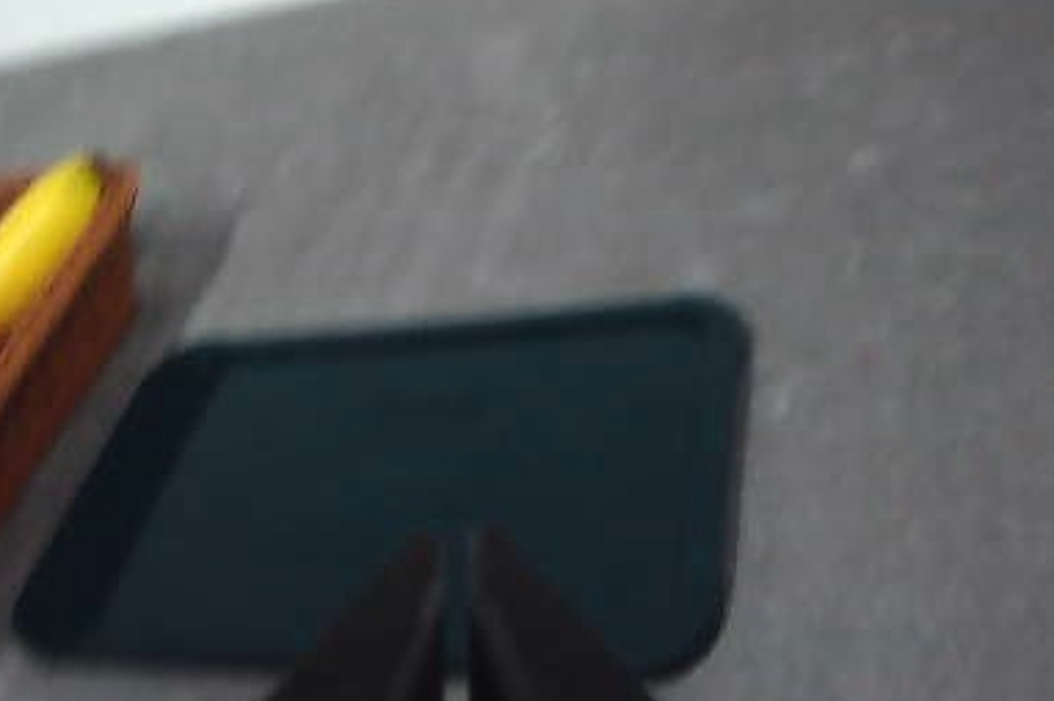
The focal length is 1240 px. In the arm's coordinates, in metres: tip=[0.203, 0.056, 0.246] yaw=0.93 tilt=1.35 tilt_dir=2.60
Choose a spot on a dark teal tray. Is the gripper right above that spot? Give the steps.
Dark teal tray: pixel (266, 470)
Spot straight below the gripper: below the image
Offset right in the image ≈ -0.163 m
Offset up in the image ≈ 0.274 m
Image right, in the arm's axes = (cos(yaw), sin(yaw)) = (cos(0.93), sin(0.93)) = (0.598, 0.802)
Image up, in the arm's axes = (-sin(yaw), cos(yaw)) = (-0.802, 0.598)
Move = offset right × image right + offset up × image up = -0.163 × (0.598, 0.802) + 0.274 × (-0.802, 0.598) = (-0.317, 0.033) m
Target = tip + move = (0.203, 0.056) + (-0.317, 0.033) = (-0.114, 0.089) m
Length of the move = √((-0.317)² + 0.033²) = 0.319 m
Lined up (within 0.02 m)? 0.319 ≥ 0.02, so no
